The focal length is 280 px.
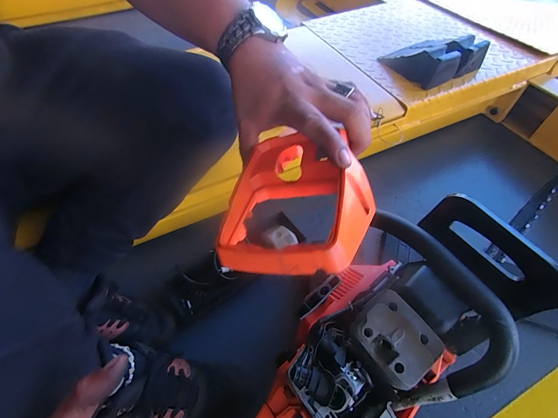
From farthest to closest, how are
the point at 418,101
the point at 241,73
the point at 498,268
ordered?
1. the point at 418,101
2. the point at 498,268
3. the point at 241,73

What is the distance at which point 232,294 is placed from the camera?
0.575 m

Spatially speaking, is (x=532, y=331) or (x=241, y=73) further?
(x=532, y=331)

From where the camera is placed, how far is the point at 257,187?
0.928 ft

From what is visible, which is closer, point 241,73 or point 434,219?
point 241,73

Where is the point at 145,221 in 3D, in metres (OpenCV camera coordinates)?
(-0.194, 0.018, 0.416)

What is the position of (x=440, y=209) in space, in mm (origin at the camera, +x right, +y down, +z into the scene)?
(196, 1, 343)

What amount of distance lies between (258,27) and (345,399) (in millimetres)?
384

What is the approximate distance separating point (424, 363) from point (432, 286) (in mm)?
101

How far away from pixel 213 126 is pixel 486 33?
86.8 centimetres

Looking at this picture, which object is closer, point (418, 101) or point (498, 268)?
point (498, 268)

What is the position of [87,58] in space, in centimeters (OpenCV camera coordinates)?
(-24.9, -19.6, 37.3)

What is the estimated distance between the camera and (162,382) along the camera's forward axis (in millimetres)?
408

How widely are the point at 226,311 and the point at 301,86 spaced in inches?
17.53

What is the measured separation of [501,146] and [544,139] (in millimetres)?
92

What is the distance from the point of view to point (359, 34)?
32.67 inches

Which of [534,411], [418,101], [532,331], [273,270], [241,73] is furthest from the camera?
[418,101]

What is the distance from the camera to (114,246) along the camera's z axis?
1.318 ft

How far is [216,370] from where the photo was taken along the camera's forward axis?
45.3 cm

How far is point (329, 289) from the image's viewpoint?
14.06 inches

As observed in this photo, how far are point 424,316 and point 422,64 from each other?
56.0 cm

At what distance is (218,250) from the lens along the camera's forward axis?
23.7cm

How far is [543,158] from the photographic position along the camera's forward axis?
753 millimetres
